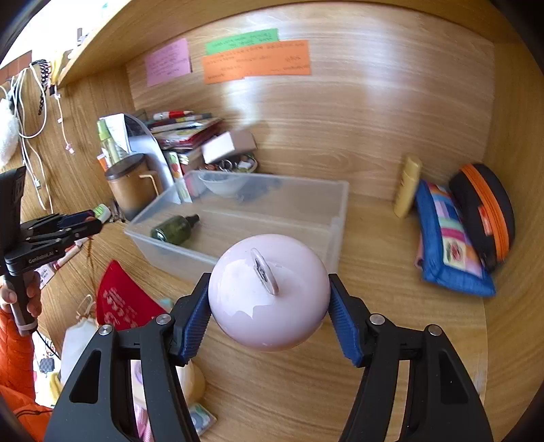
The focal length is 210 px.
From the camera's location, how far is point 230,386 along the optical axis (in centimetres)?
15.7

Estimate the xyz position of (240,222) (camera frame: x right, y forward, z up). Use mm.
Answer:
(-45, 338, 6)

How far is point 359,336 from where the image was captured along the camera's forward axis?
66mm

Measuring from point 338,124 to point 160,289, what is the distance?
1.210ft

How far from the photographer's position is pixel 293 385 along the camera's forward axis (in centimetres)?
15.5

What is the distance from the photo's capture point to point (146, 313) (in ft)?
0.489

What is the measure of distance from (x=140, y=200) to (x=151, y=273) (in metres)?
0.159

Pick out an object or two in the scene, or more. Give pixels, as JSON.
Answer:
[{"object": "clear bin", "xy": [238, 218]}]

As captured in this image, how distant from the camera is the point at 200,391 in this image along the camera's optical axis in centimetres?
14.1

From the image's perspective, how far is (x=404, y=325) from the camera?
0.180 m

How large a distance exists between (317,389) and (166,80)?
0.593 metres

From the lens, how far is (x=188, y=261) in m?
0.205

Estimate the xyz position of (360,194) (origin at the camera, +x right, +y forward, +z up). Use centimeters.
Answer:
(17.2, 36.7, 6.1)

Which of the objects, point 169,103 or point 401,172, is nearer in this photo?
point 401,172

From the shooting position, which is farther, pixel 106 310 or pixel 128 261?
pixel 128 261

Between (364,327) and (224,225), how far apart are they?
11.53 inches

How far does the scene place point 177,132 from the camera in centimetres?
33.0

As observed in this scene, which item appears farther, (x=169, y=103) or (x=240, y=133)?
(x=169, y=103)
